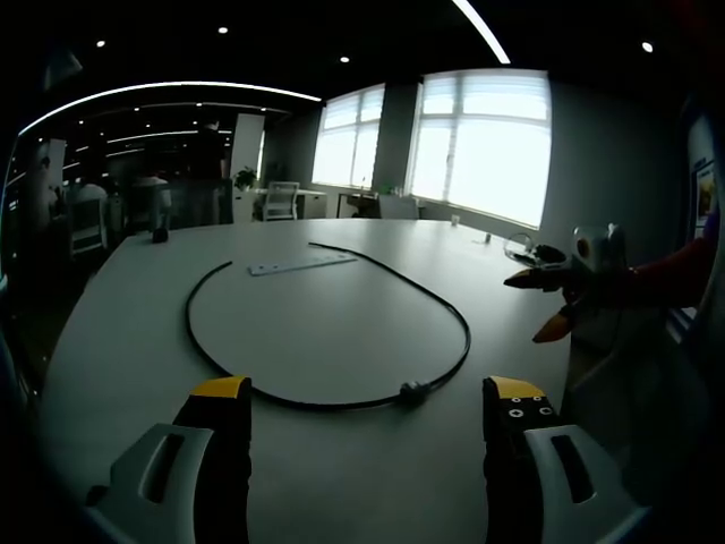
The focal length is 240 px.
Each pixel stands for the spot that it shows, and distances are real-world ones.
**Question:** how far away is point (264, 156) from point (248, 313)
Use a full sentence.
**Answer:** Going straight from point (248, 313) to point (264, 156) covers 7.58 metres.

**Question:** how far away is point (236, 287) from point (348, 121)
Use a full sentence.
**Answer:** Going straight from point (348, 121) to point (236, 287) covers 4.76 metres.

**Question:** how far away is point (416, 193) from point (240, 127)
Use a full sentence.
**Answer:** Going straight from point (240, 127) to point (416, 193) covers 5.00 metres.

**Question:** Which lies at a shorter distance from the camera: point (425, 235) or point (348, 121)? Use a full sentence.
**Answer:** Between point (348, 121) and point (425, 235), the nearer to the camera turns out to be point (425, 235).

